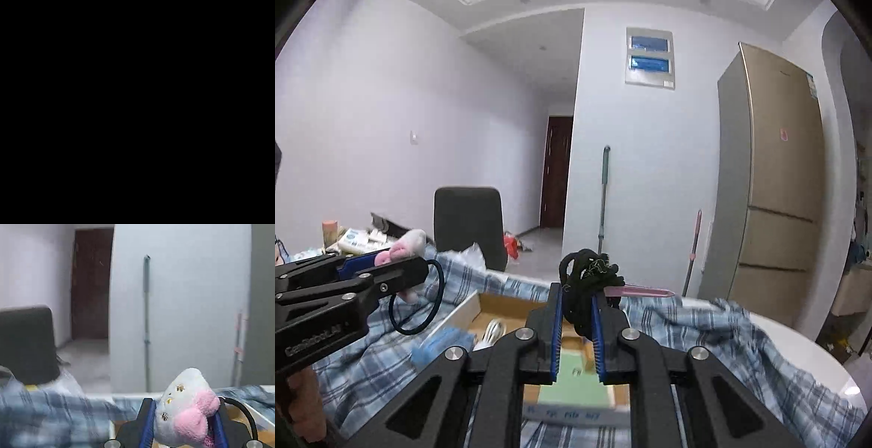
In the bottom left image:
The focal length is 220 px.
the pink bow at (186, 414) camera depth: 0.09m
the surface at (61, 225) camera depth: 3.14m
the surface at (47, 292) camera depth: 3.06m
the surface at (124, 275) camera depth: 1.38m
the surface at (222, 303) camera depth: 1.38m
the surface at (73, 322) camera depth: 4.15m
